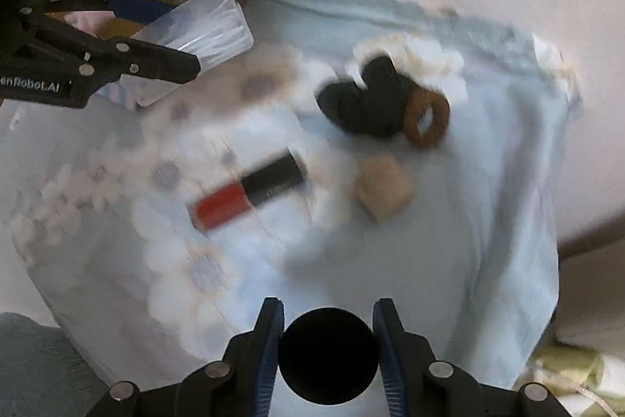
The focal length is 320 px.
1. Does the red-and-black tube sit sideways between the beige jar and the image's right edge?
a) no
b) yes
a
2. Someone behind the camera is looking at the black scrunchie. Which way should they turn their head to see the red-and-black tube, left or right?
a) left
b) right
a
